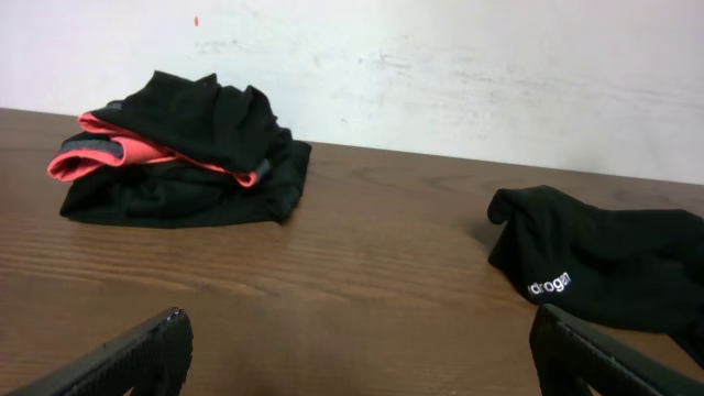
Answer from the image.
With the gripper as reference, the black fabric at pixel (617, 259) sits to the right.
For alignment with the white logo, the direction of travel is right.
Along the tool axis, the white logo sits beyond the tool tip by 0.19 meters.
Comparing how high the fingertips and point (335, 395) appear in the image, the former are higher.
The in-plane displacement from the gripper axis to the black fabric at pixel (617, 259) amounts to 0.25 meters right and 0.13 meters down.
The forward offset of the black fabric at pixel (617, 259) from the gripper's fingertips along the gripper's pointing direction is 0.21 meters.
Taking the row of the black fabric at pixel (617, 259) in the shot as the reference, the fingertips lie below it.
